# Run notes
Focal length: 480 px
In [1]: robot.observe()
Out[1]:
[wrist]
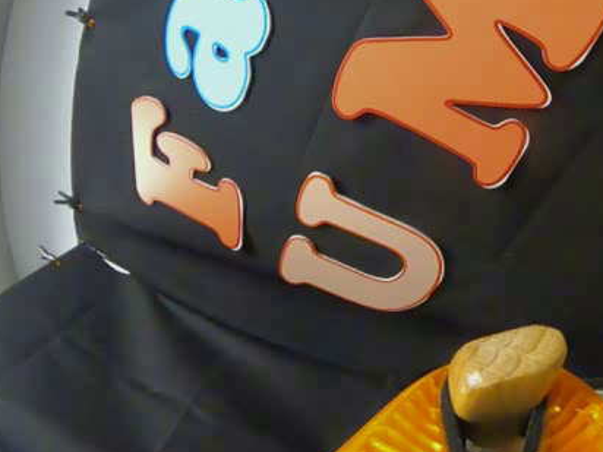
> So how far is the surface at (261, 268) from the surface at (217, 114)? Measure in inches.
Roughly 15.0 in
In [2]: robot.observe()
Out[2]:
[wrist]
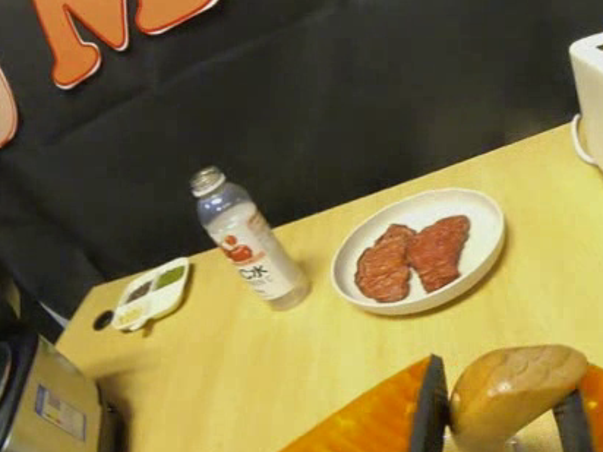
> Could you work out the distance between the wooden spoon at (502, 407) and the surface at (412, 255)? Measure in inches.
Roughly 15.5 in
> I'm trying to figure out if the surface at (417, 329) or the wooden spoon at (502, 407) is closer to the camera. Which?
The wooden spoon at (502, 407)
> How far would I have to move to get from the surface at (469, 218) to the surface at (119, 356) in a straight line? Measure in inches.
Roughly 22.6 in
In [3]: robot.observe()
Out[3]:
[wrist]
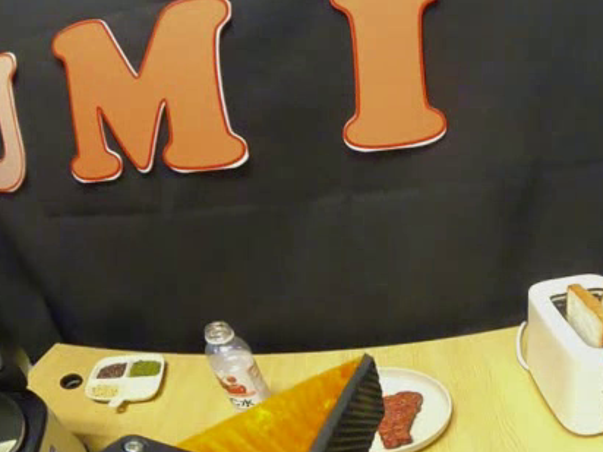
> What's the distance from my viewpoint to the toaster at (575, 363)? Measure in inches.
Roughly 15.7 in
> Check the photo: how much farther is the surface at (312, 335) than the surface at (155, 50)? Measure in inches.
Roughly 5.8 in
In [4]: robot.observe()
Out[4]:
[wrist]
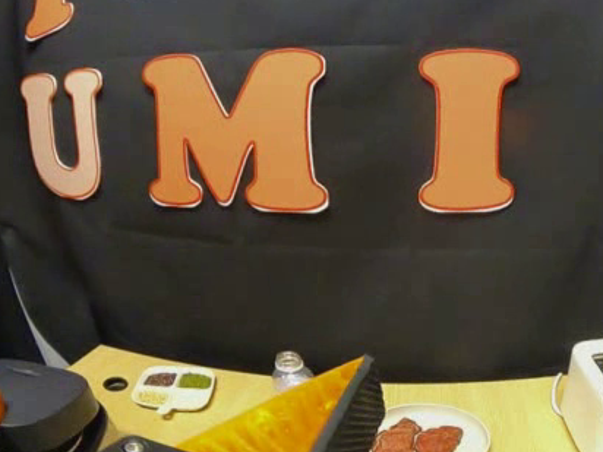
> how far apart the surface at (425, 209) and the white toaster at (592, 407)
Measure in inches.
Roughly 17.6 in
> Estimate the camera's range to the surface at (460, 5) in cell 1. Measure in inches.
Roughly 20.4 in
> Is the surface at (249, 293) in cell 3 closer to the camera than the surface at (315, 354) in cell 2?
No
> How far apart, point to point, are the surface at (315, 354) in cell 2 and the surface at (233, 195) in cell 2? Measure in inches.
Roughly 8.0 in
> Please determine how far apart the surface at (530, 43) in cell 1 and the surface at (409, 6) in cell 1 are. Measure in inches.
Roughly 7.0 in
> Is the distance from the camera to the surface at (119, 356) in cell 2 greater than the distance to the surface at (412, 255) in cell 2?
Yes
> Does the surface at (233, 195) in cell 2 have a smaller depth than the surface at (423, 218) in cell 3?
Yes
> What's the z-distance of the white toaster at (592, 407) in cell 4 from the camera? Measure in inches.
Roughly 18.7 in
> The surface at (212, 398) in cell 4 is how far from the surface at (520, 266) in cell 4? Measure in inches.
Roughly 25.5 in
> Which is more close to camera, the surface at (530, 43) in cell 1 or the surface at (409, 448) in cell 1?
The surface at (409, 448) in cell 1
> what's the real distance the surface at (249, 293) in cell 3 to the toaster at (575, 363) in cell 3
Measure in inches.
Roughly 22.3 in
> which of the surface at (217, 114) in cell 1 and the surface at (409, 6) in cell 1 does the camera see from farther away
The surface at (217, 114) in cell 1
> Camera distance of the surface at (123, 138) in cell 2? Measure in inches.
Roughly 29.9 in
